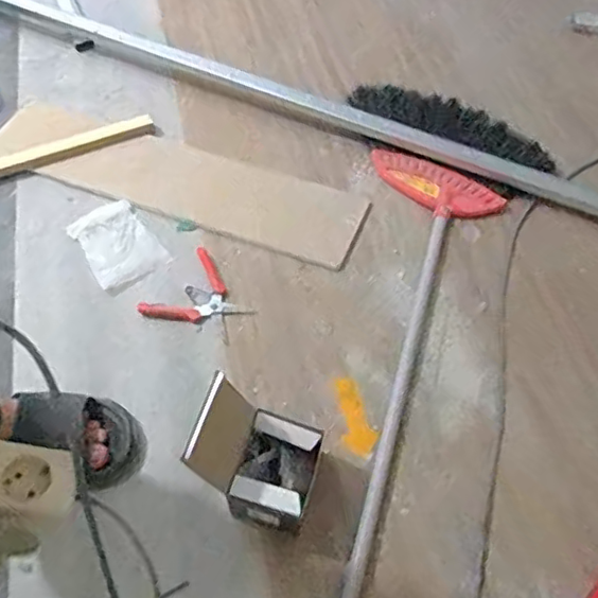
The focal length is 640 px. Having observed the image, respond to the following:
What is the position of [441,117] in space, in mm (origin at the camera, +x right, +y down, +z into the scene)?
(262, -333, 1168)

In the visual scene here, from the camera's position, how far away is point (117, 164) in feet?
3.86

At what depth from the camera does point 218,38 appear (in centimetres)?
147.2

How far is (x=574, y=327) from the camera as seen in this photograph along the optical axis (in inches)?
38.32

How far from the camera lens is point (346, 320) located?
976 millimetres

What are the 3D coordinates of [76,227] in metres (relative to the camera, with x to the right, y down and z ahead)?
(-0.374, -0.121, 1.072)

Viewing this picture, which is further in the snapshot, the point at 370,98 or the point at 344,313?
the point at 370,98

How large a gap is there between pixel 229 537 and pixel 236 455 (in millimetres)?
134

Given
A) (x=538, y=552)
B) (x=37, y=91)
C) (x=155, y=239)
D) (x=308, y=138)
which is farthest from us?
(x=37, y=91)

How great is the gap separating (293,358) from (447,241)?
1.086 feet

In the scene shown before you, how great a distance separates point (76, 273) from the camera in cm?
103.0

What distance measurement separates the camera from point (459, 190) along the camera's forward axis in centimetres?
108.1

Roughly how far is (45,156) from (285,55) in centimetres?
56.3

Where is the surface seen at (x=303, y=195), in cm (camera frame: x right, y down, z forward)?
(0.8, -17.9, 110.5)

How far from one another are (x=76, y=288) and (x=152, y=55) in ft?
1.85

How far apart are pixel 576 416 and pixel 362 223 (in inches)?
17.57

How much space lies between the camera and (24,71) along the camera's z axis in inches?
52.97

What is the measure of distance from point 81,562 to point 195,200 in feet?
2.00

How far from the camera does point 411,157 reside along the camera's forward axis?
1.12 m

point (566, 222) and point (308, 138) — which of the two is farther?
point (308, 138)

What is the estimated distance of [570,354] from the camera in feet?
3.12

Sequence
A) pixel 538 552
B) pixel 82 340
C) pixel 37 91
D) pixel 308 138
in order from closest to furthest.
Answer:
pixel 538 552
pixel 82 340
pixel 308 138
pixel 37 91

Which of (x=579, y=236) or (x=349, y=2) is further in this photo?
(x=349, y=2)
